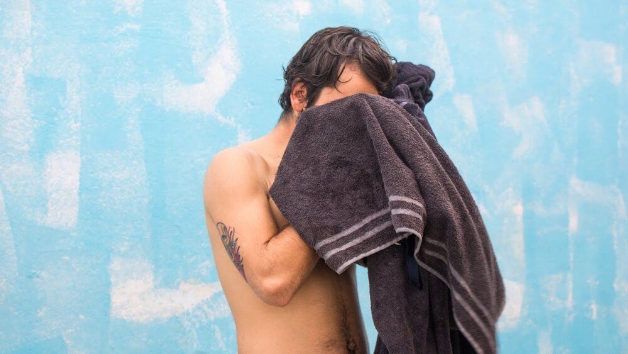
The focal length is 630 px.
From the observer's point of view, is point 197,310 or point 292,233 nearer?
point 292,233

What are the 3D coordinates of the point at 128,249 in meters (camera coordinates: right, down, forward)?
(-0.62, 0.24, 2.10)

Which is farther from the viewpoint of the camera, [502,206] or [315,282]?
[502,206]

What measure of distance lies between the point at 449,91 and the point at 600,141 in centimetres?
76

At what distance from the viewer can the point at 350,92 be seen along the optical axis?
1.47 m

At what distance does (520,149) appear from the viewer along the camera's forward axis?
8.75 ft

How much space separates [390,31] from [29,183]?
145 cm

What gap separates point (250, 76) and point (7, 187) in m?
0.89

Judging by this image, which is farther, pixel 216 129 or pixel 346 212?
pixel 216 129

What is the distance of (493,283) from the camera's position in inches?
48.3

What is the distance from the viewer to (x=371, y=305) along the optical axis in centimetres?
125

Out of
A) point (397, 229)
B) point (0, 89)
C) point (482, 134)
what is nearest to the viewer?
point (397, 229)

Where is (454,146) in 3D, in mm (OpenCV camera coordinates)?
(579, -126, 2576)

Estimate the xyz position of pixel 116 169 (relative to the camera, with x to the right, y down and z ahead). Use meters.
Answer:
(-0.66, -0.03, 2.08)

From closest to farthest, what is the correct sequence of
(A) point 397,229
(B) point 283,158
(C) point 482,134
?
(A) point 397,229 < (B) point 283,158 < (C) point 482,134

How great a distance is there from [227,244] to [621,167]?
7.00 feet

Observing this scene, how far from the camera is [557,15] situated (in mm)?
2719

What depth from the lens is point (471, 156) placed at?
260cm

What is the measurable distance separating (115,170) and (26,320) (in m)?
0.55

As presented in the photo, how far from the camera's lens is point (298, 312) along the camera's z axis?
1426 mm

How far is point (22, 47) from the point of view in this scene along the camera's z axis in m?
2.00

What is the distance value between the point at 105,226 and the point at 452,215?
1318mm

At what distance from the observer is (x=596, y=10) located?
2.78 meters
